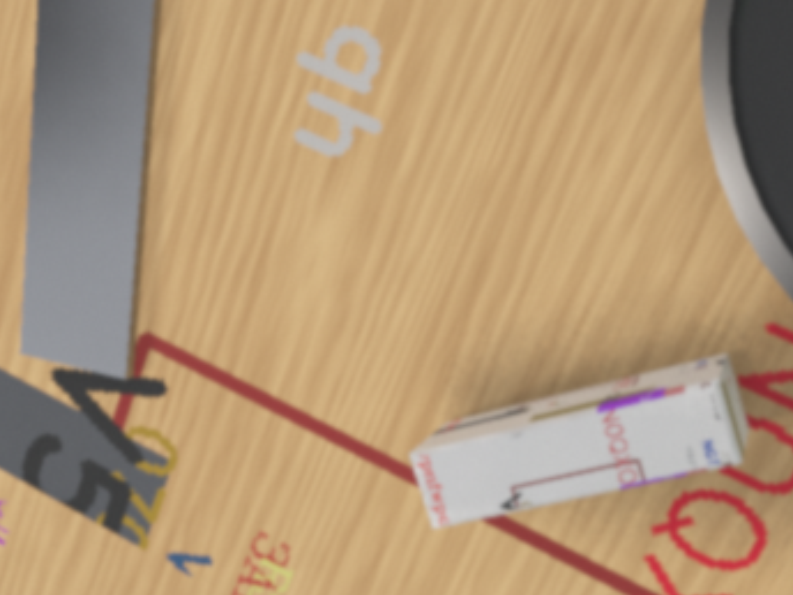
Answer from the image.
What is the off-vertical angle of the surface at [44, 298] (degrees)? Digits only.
90
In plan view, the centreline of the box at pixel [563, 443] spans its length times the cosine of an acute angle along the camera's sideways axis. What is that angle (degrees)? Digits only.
18
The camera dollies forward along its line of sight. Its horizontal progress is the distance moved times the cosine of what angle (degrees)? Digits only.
69
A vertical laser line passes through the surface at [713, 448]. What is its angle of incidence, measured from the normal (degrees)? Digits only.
0
